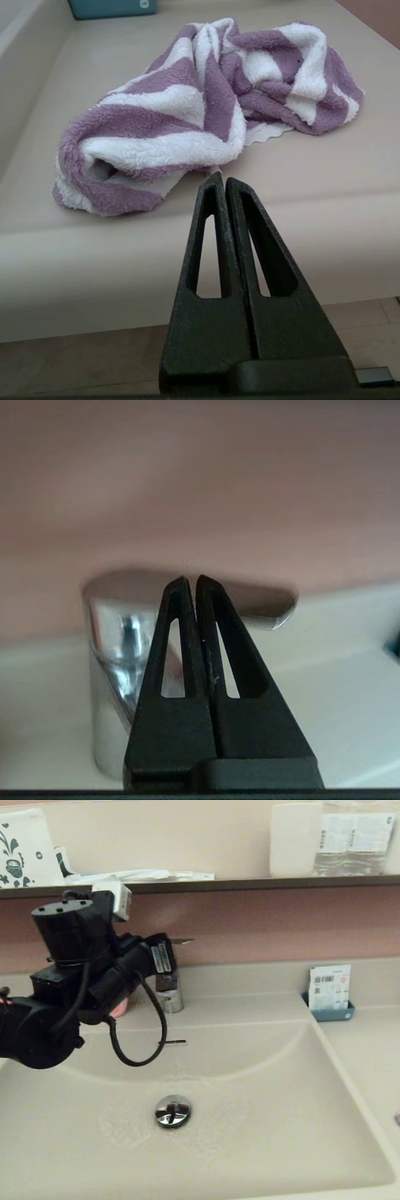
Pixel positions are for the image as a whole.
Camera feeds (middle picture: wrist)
Prompt: 20 centimeters: is pixel <387, 730> farther than that from the camera?
Response: yes

Prompt: Depth to pixel <393, 666>, please. Measure in cm.
Response: roughly 38.7 centimeters

Prompt: Estimate the true distance between pixel <371, 753> and pixel <387, 730>. Measure in cm.
Response: roughly 3.3 centimeters

Prompt: From the camera's point of view, how much farther is pixel <371, 753> than pixel <73, 438> (cm)?
Response: roughly 10.5 centimeters

Prompt: which is deeper pixel <15, 440> or pixel <324, 458>
Response: pixel <324, 458>

Prompt: Please tell me the depth of pixel <359, 421> as seen from the camera. Measure in cm.
Response: roughly 26.9 centimeters

